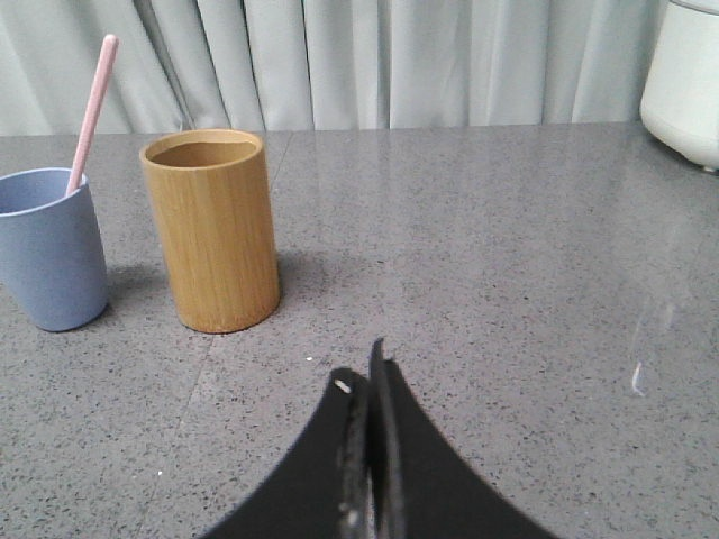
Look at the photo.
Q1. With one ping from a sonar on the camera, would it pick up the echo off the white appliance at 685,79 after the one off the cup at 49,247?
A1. yes

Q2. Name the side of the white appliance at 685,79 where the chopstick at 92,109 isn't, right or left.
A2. right

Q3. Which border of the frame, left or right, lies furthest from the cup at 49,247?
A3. right

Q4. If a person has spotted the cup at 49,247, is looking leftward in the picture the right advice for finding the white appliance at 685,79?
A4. no

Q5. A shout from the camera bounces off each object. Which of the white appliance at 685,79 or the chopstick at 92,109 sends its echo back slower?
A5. the white appliance

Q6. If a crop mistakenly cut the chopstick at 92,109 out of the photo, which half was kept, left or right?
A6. right

